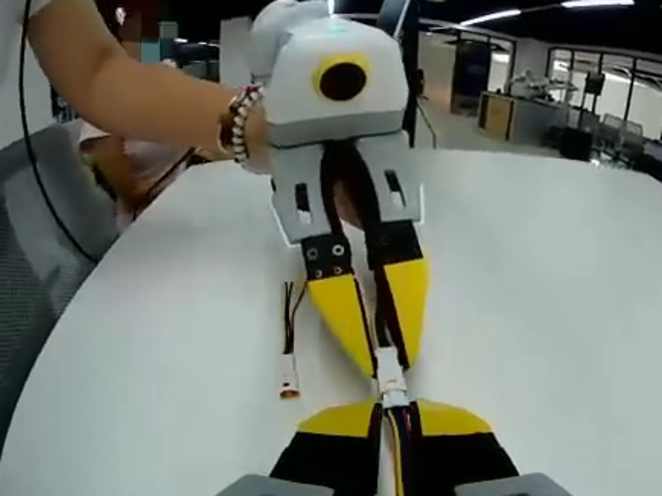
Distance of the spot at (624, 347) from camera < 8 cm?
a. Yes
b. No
b
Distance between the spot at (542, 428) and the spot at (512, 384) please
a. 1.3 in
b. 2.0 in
a
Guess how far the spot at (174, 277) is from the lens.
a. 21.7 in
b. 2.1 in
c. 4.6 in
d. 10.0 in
d
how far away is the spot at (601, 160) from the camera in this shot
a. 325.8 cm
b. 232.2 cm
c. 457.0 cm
a
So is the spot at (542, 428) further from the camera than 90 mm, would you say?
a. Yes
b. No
a
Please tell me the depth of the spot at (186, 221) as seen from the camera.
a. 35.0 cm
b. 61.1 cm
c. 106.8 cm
a
